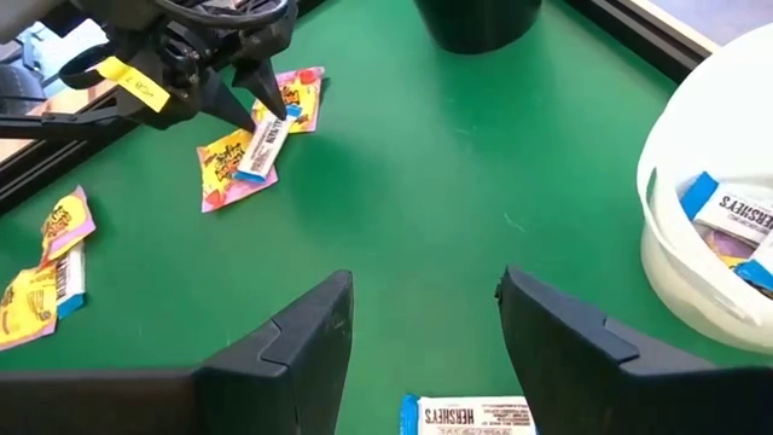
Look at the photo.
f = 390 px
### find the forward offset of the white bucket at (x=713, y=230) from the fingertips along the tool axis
5.0 inches.

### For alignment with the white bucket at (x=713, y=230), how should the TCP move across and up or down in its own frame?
Right: 7.4 inches, down: 1.4 inches.

